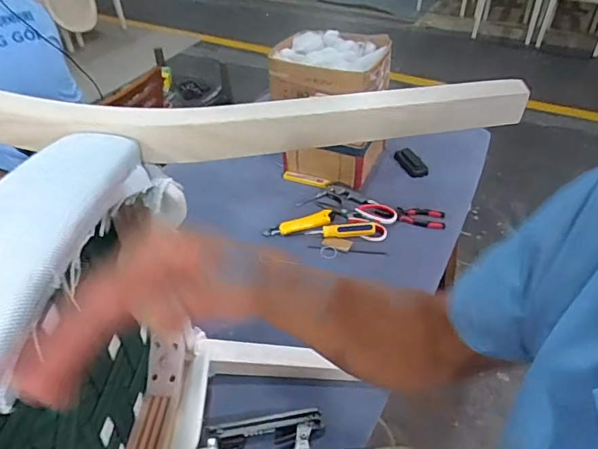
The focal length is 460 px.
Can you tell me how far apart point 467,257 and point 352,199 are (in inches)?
45.89

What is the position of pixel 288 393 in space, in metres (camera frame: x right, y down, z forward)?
(-0.017, 0.277, 0.762)

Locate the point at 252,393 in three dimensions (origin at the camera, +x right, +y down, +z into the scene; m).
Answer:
(-0.075, 0.273, 0.751)

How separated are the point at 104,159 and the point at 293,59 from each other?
3.291 feet

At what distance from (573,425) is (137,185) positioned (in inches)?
15.34

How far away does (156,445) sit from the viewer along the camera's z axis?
2.114 feet

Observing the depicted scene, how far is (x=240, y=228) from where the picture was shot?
1.01 metres

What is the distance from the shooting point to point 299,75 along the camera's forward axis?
1245mm

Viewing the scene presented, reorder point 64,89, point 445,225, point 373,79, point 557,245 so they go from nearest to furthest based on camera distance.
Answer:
point 557,245
point 445,225
point 373,79
point 64,89

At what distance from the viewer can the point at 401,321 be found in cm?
38.1

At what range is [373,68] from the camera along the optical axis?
1.23 m

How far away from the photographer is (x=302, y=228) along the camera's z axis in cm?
103.6

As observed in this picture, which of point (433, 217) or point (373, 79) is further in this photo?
point (373, 79)

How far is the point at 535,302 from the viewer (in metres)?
0.30

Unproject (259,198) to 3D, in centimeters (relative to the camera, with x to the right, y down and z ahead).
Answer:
(-9.2, -6.0, 107.2)

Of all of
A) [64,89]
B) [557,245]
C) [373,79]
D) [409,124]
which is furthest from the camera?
[64,89]

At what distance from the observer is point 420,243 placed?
103.0cm

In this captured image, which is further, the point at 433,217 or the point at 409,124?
the point at 433,217

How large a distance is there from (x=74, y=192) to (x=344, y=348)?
9.87 inches

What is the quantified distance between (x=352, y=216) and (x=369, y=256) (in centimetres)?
11.1

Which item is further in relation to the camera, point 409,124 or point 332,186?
point 332,186

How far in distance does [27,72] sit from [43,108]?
137.2 centimetres

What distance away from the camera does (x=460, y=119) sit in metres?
0.42
